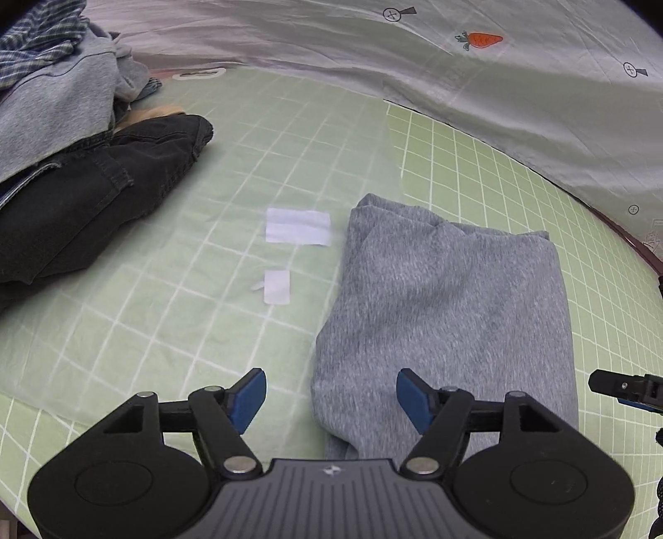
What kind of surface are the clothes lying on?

They are lying on a surface covered in fabric with a grid pattern.

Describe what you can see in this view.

A black two-fingered gripper is at the bottom of the view, facing a neatly folded piece of clothing. A pile of clothes sits at the upper left, and a clear plastic sheet with two pale labels lies beside the folded item. A pale cloth with small printed drawings hangs or lies along the back.

What's the distance to the white carrot-print sheet at column 476, row 70 from the camera position? Use cm. Number only.

36.9

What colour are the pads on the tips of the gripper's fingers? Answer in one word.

Blue

From where the camera is, is the surface at column 105, row 377 the more distant one compared to the green checked sheet at column 314, row 137? (Y/N)

N

Need depth of the black garment at column 83, row 194 from the camera. Use cm. Number only.

18.5

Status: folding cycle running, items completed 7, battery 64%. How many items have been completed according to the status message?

The status message says 7 items have been completed.

